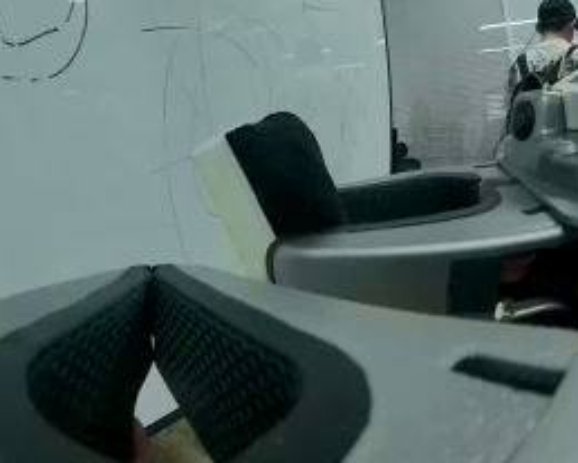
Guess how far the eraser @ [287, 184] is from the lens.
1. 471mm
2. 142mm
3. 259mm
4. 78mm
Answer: 2. 142mm
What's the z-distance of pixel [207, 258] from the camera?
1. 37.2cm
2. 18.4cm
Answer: 1. 37.2cm
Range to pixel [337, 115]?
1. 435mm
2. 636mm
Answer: 2. 636mm
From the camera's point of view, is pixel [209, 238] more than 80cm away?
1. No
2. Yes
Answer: 1. No
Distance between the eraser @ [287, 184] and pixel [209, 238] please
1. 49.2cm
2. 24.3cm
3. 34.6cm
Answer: 2. 24.3cm
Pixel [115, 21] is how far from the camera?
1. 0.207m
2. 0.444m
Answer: 1. 0.207m
